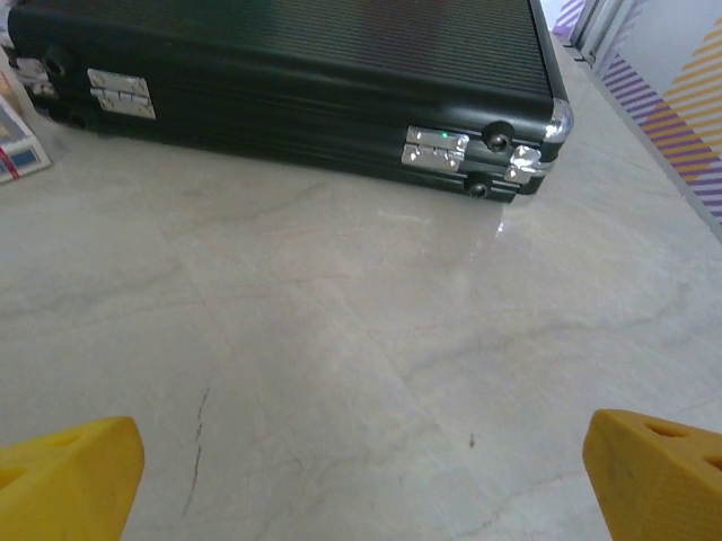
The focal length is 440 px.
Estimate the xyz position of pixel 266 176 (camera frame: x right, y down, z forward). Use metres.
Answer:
(-0.052, -0.056, 0.260)

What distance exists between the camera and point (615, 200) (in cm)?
28.3

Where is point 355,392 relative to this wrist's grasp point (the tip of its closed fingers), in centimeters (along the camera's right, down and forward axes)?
(-0.1, 1.5, 9.1)

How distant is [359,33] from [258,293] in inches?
6.10

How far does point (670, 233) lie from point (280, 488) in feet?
0.87

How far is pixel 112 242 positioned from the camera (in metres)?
0.22

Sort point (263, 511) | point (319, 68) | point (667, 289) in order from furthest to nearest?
point (667, 289), point (319, 68), point (263, 511)

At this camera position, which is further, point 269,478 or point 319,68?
point 319,68

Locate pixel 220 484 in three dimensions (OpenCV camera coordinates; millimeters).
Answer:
(-48, 76, 157)

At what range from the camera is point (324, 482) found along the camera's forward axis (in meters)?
0.16

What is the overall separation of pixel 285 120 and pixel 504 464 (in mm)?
193

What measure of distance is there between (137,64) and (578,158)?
28.0cm

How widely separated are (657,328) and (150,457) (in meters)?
0.24

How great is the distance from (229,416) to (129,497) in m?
0.08

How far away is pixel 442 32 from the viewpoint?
0.26 metres

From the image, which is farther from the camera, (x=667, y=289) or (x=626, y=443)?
(x=667, y=289)

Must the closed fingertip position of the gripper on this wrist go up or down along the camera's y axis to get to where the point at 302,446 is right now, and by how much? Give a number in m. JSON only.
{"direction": "down", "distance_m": 0.031}

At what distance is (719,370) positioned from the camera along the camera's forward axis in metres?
0.21

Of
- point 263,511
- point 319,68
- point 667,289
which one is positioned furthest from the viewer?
point 667,289

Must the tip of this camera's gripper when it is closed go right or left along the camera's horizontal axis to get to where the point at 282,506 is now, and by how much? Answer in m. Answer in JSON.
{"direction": "left", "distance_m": 0.027}

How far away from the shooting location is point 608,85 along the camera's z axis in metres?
0.48

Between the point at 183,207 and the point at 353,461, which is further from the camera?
the point at 183,207

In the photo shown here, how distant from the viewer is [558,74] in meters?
0.24

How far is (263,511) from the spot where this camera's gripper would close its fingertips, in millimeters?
84

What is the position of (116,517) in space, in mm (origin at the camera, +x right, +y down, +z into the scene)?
(-47, 48, 86)

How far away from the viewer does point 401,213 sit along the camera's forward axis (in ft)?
0.83

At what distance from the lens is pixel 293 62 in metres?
0.22
